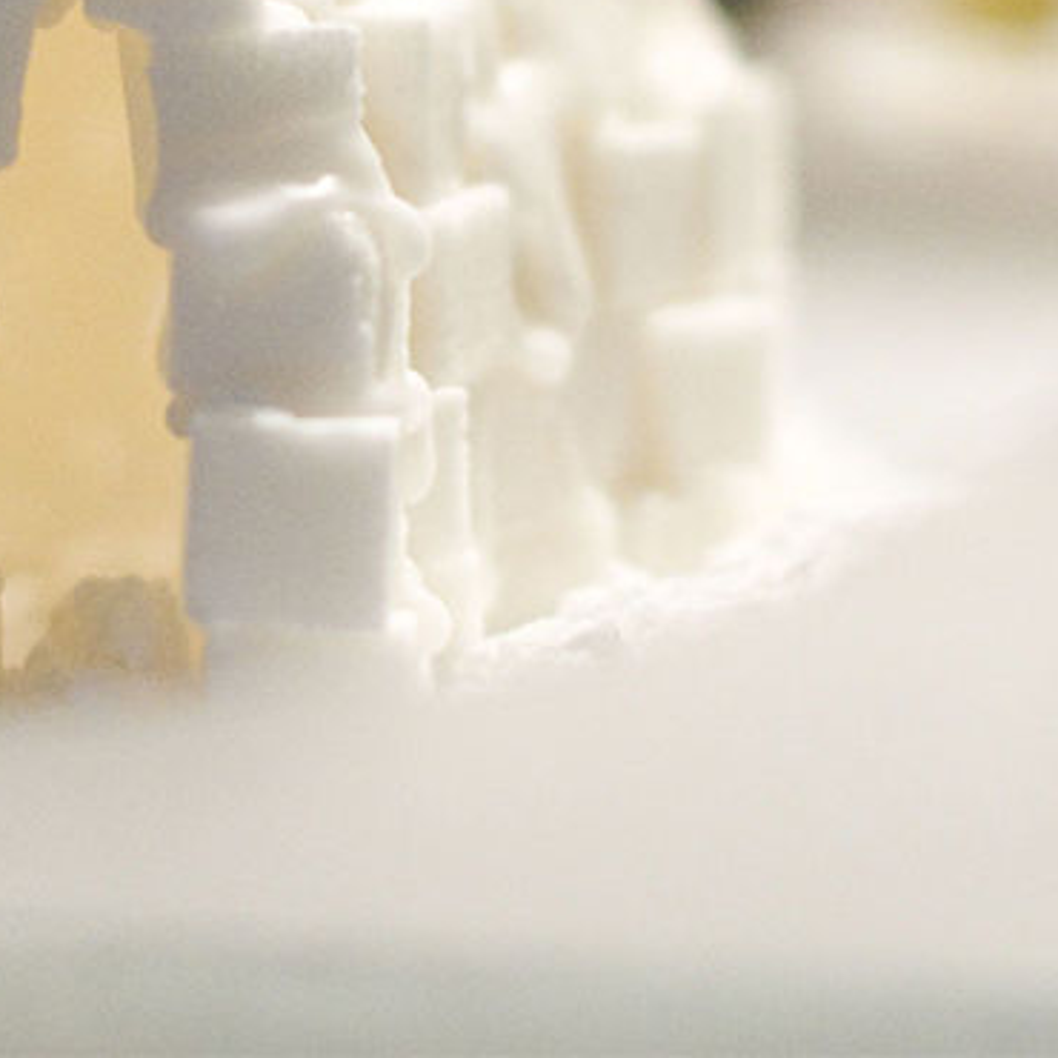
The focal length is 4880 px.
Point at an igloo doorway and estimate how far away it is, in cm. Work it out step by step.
Pixel: (78, 364)
Edges: (67, 10), (84, 661)
Span in pixels = sqrt((84 - 67)^2 + (661 - 10)^2) = 651 px
True span ≈ 4.1 cm
Distance from the camera = focal length * true span / span in pixels = 4880 * 4.1 / 651 = 30.7 cm
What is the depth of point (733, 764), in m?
0.255
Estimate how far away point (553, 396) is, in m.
0.300
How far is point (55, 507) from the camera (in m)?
0.308
